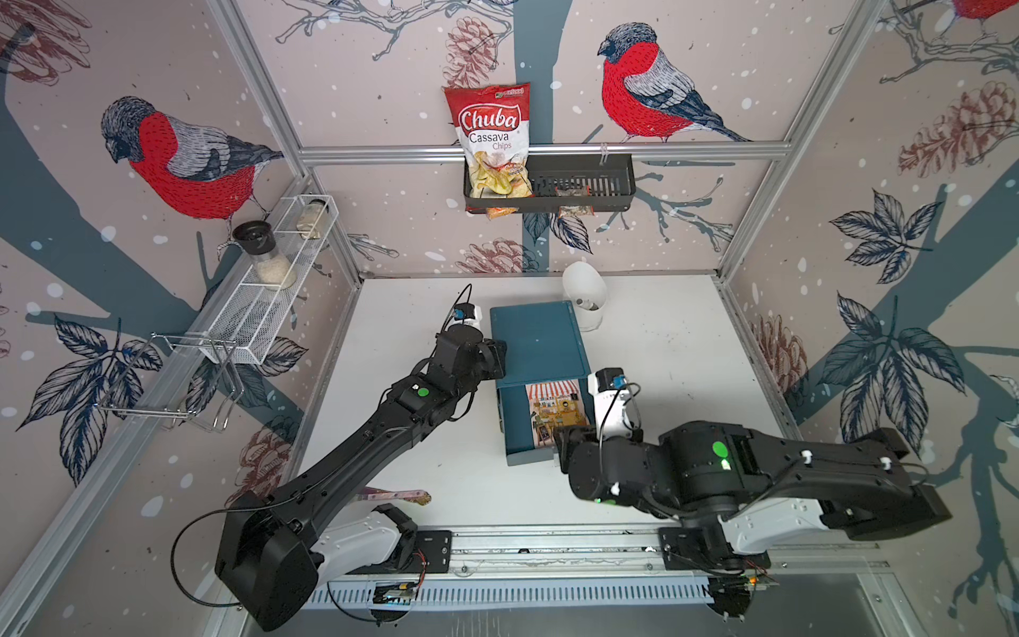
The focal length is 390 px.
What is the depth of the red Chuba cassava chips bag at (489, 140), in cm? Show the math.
True size ≈ 23.7 cm
Opposite edges: (487, 83), (491, 197)
Size in the image = sqrt((491 - 487)^2 + (197 - 83)^2) = 114 px
Distance = focal length * true size / size in the image = 390 * 23.7 / 114 = 81.1 cm
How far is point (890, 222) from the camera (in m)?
0.707
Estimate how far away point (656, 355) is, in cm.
107.5
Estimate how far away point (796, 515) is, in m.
0.518
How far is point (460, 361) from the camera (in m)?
0.589
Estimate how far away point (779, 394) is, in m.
1.013
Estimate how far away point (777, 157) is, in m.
0.953
